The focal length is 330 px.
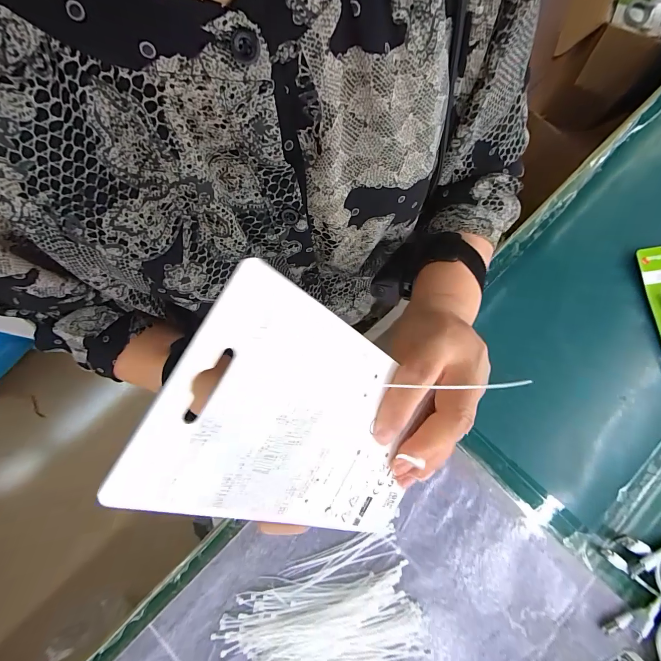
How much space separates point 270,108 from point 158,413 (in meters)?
0.149

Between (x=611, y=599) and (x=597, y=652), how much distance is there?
0.050m

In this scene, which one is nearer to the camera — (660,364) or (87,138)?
(87,138)

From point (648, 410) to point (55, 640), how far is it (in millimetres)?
1390

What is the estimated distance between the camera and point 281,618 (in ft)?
1.027

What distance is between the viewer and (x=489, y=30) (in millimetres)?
187

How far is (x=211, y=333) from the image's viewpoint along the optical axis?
120 mm

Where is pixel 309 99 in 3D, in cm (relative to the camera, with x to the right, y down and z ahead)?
(-1.1, -11.7, 16.6)

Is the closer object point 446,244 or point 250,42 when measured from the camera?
point 250,42

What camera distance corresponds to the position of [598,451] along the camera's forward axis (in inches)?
14.63

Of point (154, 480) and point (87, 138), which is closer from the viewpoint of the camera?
point (154, 480)

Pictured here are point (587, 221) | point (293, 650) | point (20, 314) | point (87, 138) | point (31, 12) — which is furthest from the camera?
point (587, 221)

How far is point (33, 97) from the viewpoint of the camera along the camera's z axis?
13.6cm

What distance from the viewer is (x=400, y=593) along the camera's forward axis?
0.324 metres

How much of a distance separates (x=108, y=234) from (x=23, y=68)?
73mm

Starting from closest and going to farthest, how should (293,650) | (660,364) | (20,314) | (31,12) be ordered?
(31,12)
(20,314)
(293,650)
(660,364)

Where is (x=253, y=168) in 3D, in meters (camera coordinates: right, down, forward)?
(-0.045, -0.094, 0.191)

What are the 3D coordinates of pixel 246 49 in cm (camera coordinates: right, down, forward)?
(-3.7, -12.4, 14.4)

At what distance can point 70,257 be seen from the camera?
0.673 feet

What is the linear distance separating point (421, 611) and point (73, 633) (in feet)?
3.679

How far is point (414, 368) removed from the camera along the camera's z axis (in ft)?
0.592

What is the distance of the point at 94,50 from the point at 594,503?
53.1 centimetres

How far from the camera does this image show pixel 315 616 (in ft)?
1.025
